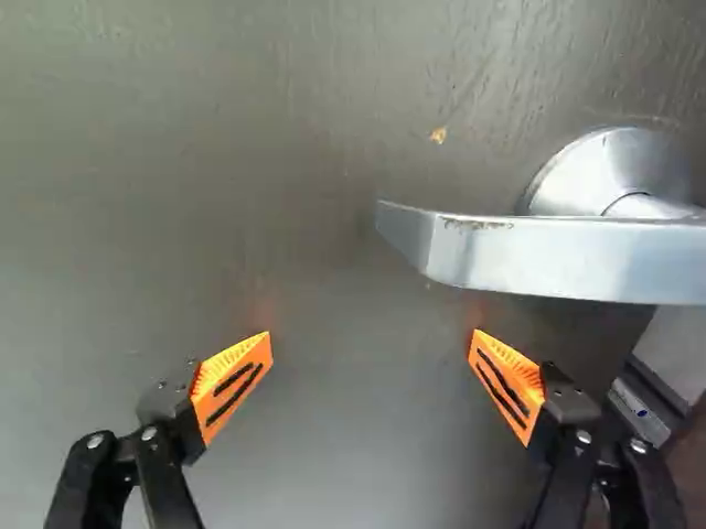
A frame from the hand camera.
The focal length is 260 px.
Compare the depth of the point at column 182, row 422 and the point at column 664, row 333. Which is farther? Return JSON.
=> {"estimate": "point at column 664, row 333"}
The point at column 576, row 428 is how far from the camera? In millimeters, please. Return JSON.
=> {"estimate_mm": 102}
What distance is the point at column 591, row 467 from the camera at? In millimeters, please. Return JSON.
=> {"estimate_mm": 91}
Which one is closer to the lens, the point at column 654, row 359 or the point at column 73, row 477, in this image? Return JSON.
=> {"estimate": "point at column 73, row 477"}
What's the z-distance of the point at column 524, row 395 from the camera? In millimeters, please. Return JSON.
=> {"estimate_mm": 119}
